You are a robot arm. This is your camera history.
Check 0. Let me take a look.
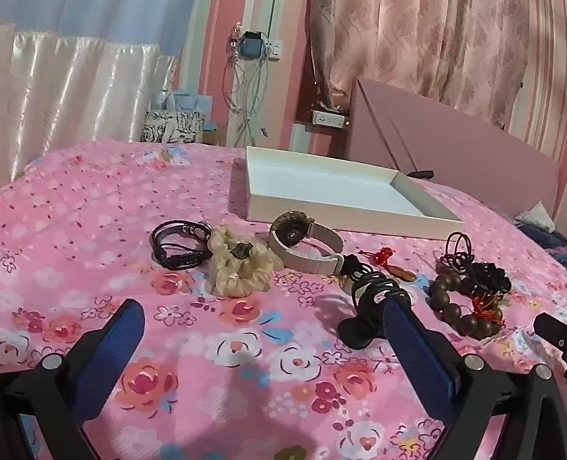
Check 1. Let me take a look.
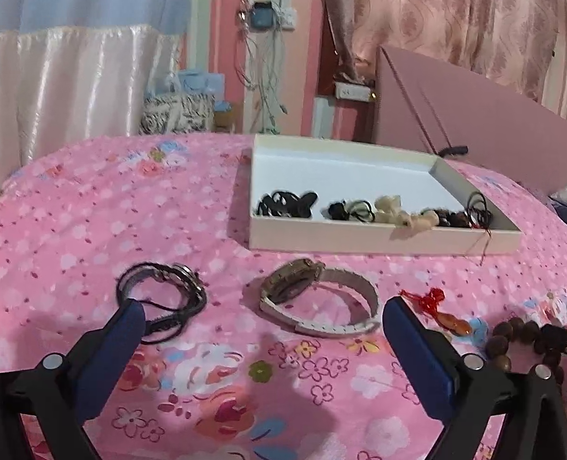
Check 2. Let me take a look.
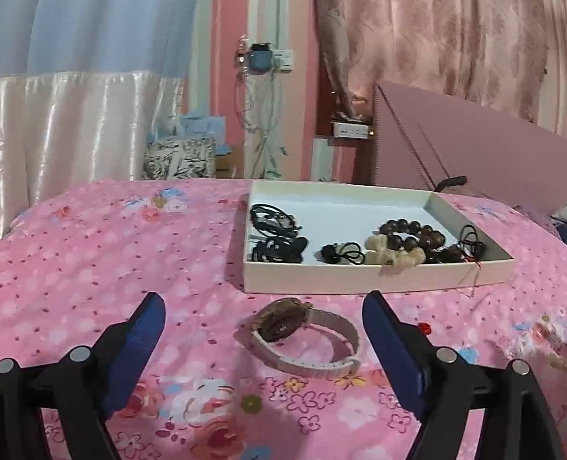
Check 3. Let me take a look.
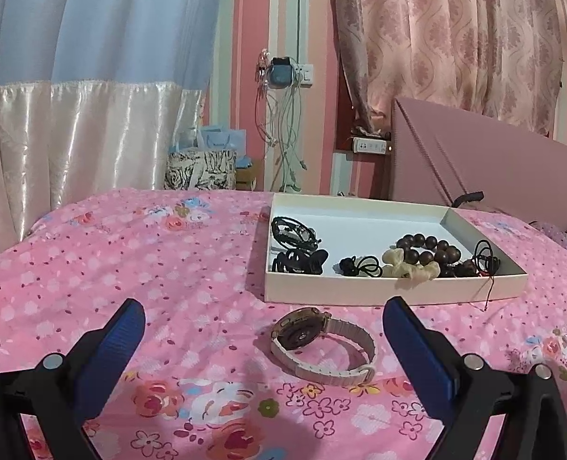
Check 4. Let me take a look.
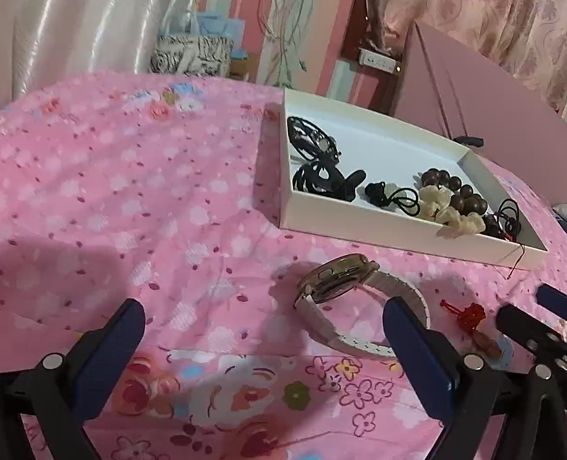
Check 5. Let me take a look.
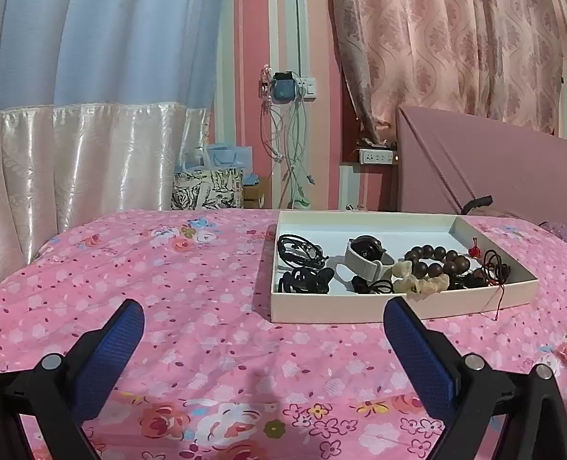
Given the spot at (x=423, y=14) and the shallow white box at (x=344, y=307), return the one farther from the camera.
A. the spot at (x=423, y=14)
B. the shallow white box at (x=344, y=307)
A. the spot at (x=423, y=14)
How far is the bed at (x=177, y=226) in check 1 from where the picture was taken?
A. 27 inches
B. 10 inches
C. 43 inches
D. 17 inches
B. 10 inches
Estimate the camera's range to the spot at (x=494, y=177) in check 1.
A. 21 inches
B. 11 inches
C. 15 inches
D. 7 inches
A. 21 inches
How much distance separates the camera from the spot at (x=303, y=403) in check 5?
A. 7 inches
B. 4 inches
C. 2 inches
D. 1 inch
A. 7 inches
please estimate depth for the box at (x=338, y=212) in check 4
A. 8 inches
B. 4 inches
A. 8 inches
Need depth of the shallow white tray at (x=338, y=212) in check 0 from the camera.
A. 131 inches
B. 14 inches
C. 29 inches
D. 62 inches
B. 14 inches
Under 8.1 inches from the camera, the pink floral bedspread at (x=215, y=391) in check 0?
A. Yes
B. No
A. Yes
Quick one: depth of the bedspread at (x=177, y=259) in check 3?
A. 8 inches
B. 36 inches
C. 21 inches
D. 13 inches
D. 13 inches
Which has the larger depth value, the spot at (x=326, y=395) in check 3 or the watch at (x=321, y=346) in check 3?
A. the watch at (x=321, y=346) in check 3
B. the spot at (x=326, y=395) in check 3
A. the watch at (x=321, y=346) in check 3
